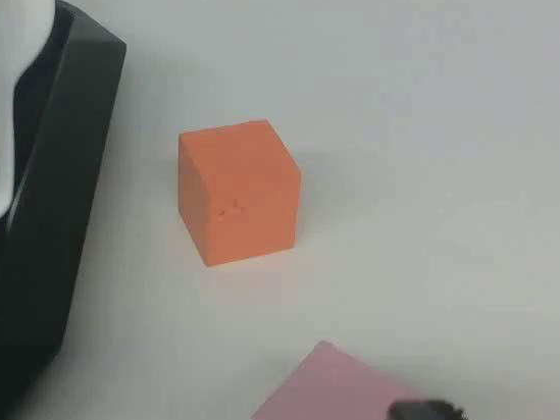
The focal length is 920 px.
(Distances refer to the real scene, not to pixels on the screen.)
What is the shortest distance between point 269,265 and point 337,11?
194 mm

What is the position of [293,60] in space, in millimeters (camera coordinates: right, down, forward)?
(6, -72, 455)

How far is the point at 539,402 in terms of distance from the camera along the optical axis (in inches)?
11.75

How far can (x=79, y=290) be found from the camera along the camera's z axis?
0.333m

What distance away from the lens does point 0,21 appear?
1.361 ft

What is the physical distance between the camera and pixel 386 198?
0.375m

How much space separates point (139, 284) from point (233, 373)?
0.180ft

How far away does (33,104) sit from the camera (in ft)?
1.319

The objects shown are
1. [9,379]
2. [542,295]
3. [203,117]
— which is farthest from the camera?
[203,117]

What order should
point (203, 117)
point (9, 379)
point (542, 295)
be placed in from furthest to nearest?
point (203, 117)
point (542, 295)
point (9, 379)

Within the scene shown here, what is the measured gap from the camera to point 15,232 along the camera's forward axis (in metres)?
0.310

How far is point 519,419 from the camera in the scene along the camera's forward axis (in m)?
0.293

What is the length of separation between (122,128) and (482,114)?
157mm

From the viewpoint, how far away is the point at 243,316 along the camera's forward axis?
324 mm

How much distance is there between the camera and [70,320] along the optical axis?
12.64 inches

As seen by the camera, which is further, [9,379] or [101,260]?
[101,260]

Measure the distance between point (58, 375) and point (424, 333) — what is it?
0.124m

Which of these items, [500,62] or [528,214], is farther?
[500,62]

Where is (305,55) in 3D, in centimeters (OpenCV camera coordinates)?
(1.2, -7.5, 45.8)

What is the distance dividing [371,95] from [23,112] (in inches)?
6.16

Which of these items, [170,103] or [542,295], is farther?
[170,103]

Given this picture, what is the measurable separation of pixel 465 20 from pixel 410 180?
134mm

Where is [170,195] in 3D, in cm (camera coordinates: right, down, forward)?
(-4.4, -0.6, 37.7)
